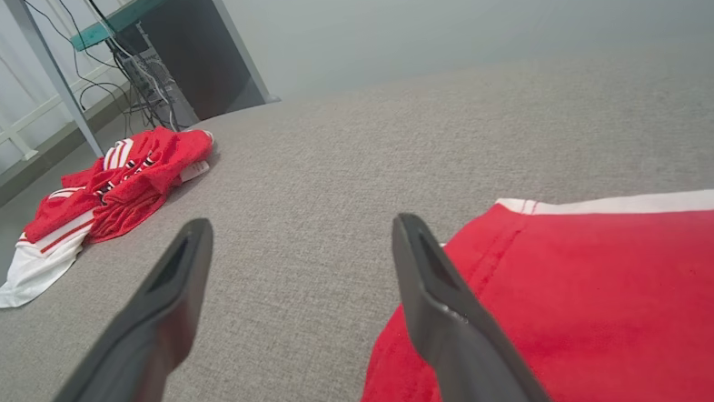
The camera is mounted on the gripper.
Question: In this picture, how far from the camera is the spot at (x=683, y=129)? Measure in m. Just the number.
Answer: 0.260

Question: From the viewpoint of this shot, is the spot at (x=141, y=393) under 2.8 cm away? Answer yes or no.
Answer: No

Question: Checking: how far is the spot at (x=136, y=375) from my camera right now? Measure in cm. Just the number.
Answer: 6.3

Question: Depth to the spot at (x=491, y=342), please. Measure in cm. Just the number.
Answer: 7.4

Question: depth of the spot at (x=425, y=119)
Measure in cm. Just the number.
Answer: 36.7

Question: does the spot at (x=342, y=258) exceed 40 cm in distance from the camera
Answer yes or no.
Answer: No

